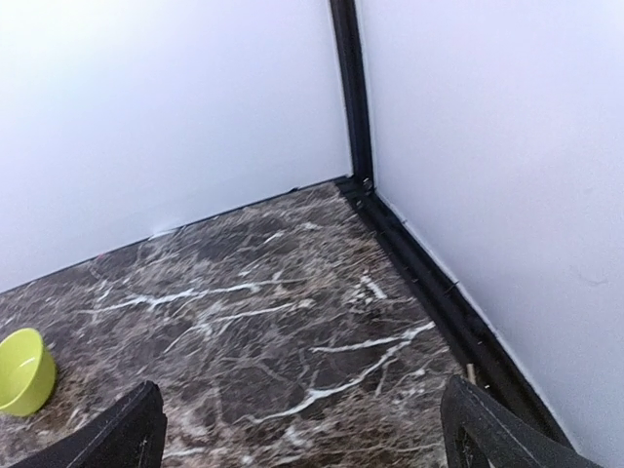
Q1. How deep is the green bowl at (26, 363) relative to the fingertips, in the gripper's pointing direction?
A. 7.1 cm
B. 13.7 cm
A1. B

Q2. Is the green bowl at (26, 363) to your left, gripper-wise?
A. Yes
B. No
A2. A

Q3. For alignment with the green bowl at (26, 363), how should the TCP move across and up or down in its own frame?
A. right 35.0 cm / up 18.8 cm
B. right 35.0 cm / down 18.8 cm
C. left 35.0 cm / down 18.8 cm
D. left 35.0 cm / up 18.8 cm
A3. C

